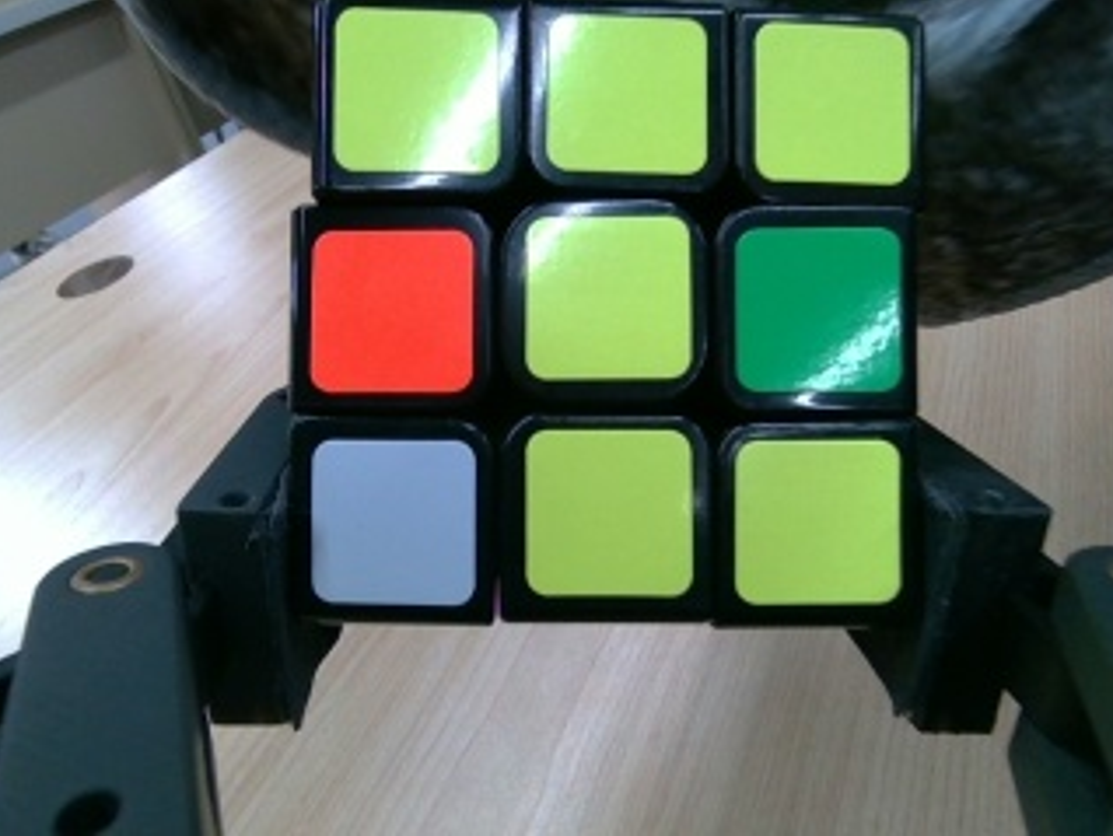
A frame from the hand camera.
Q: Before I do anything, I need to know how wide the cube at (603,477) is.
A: 0.8 inches
